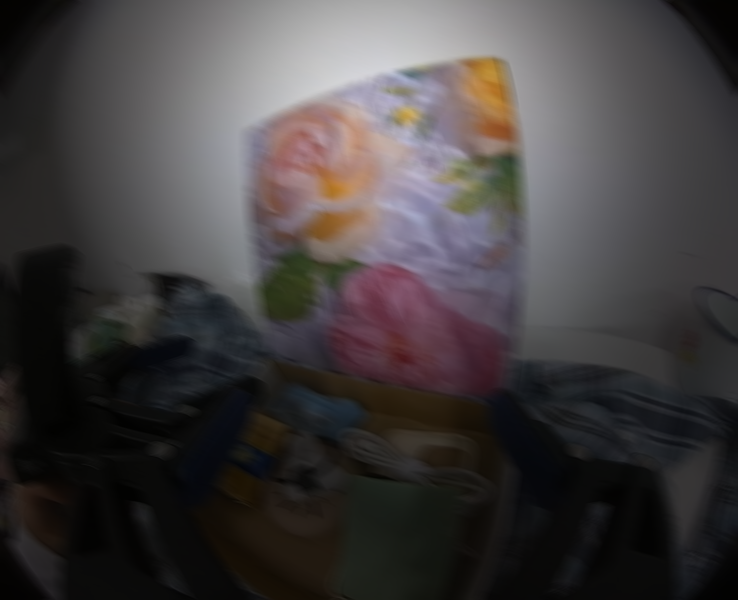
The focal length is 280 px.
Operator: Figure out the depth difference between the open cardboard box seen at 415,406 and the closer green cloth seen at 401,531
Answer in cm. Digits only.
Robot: 9.4
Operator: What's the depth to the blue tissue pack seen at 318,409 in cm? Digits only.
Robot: 22.3
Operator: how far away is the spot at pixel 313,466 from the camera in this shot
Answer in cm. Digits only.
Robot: 17.4
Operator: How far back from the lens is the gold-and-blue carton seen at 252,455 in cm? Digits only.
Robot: 20.7
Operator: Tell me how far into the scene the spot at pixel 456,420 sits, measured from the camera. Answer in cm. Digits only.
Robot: 20.4
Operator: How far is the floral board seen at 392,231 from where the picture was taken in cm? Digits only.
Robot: 23.3
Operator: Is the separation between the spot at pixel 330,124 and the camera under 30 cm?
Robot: yes
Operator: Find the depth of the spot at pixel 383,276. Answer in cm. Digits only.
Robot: 25.1
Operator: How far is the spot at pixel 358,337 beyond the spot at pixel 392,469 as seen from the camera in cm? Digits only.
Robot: 10.7
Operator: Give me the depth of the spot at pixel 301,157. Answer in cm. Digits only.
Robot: 25.6
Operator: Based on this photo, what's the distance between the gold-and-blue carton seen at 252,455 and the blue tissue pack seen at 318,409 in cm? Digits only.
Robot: 7.5
